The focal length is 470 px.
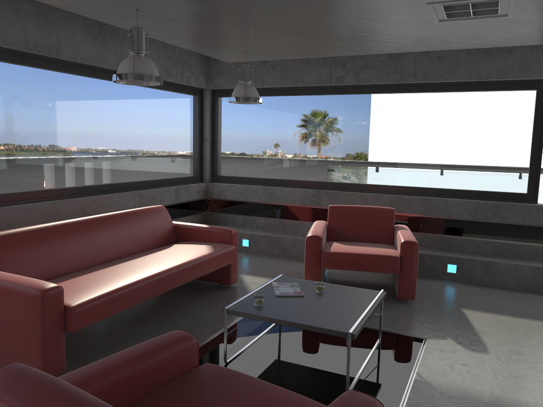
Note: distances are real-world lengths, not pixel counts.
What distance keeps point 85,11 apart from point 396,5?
7.94 ft

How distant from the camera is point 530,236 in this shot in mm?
5730

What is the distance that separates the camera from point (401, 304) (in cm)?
488

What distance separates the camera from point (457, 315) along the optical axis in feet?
15.1

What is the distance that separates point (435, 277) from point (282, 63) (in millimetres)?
3647

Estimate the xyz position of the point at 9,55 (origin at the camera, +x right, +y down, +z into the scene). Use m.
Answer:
(-2.50, -1.41, 4.49)

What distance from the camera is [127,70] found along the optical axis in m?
3.58

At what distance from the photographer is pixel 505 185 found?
5.96 m

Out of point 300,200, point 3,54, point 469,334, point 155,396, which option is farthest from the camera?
point 300,200

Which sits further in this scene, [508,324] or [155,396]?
[508,324]

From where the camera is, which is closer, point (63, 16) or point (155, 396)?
point (155, 396)

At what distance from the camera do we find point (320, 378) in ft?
10.8

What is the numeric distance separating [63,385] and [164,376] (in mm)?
820

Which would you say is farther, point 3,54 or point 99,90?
point 99,90

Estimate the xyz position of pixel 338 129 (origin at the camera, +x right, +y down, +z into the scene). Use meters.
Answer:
(0.96, -1.08, 6.80)

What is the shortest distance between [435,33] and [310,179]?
3.19m

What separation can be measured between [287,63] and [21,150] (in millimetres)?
3757

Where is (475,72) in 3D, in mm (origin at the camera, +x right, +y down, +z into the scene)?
(2518, -1617, 5793)

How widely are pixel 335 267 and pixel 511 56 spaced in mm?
3340

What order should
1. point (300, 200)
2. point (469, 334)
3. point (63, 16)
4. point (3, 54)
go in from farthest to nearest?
point (300, 200), point (63, 16), point (3, 54), point (469, 334)

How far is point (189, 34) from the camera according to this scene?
14.7 ft

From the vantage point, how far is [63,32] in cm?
491

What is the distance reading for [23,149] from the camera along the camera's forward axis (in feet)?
15.6
